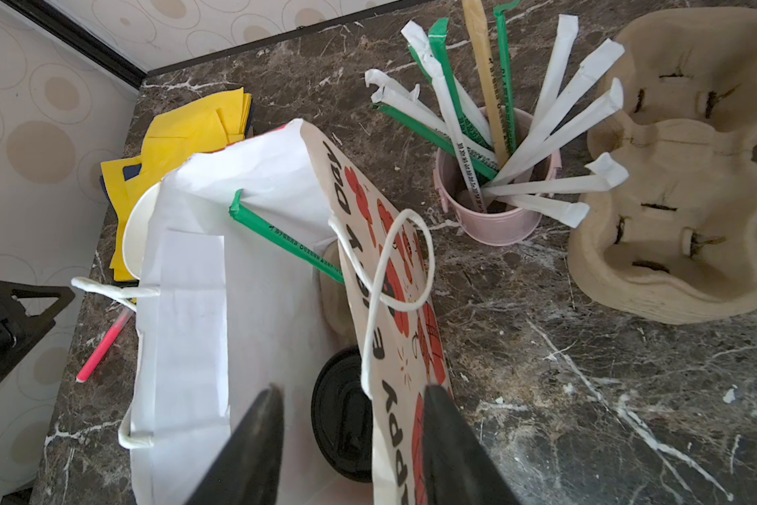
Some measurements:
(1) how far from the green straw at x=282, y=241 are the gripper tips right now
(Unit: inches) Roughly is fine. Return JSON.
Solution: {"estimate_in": 9}
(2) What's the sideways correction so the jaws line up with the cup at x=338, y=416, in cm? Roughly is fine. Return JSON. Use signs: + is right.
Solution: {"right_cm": -1}
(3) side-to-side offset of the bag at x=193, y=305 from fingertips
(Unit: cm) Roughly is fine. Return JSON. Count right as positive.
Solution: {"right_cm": -10}
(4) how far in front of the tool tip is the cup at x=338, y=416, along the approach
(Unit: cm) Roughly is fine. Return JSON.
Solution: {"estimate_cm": 12}
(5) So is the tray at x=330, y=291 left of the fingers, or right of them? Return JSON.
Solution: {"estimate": "left"}
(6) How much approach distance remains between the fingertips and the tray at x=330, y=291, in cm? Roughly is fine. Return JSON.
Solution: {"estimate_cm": 26}
